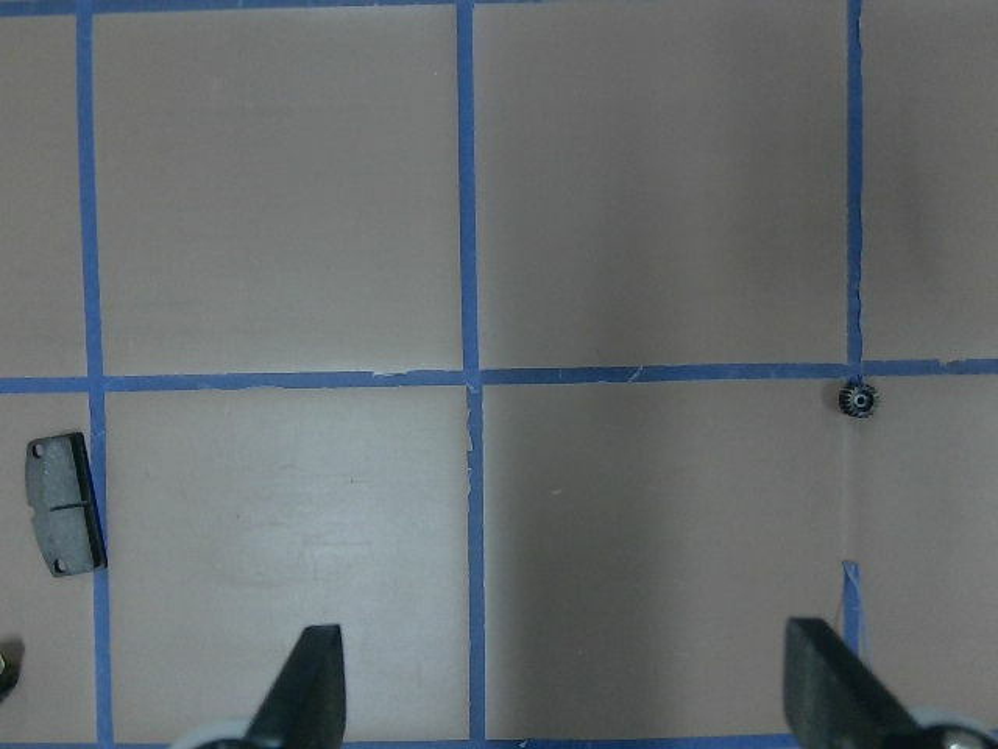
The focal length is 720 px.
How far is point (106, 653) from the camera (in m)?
0.465
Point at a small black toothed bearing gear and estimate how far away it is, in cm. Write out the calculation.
Position in the image: (858, 397)
Edge pixels: (839, 400), (878, 400)
Apparent size = 878 - 839 = 39 px
Real size ~ 2.4 cm
Depth = focal length * real size / apparent size = 720 * 2.4 / 39 = 44.3 cm
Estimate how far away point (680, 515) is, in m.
0.464
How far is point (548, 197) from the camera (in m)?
0.458
